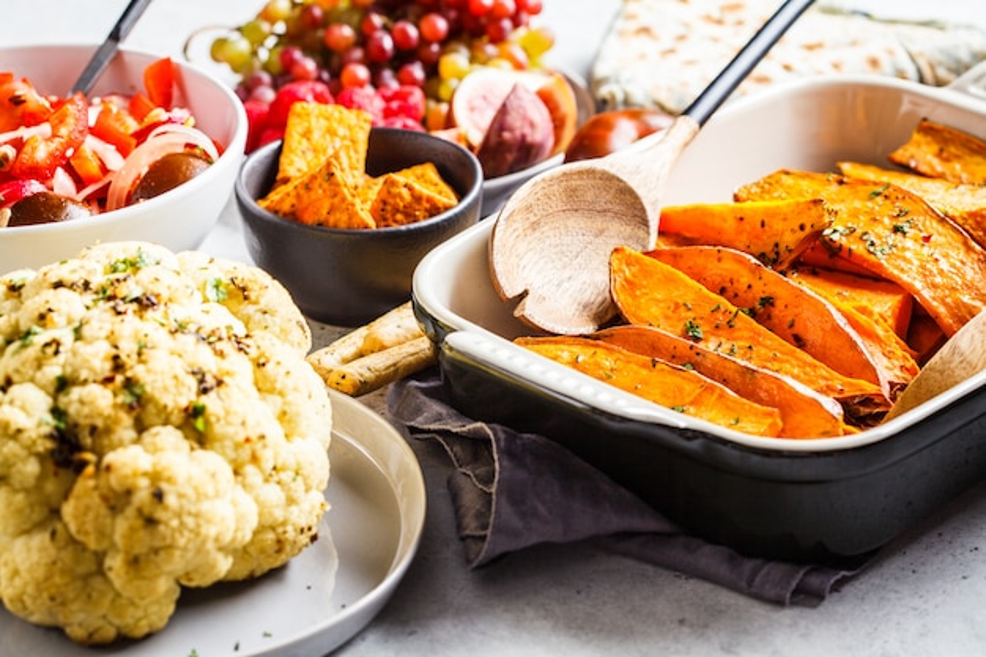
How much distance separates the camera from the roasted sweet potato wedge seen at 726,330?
89.8 cm
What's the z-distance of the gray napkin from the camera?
84.1 cm
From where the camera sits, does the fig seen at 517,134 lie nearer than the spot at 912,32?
yep
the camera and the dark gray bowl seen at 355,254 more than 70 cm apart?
yep
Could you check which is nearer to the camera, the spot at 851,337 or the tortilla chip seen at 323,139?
the spot at 851,337
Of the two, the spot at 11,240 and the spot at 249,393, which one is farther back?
the spot at 11,240
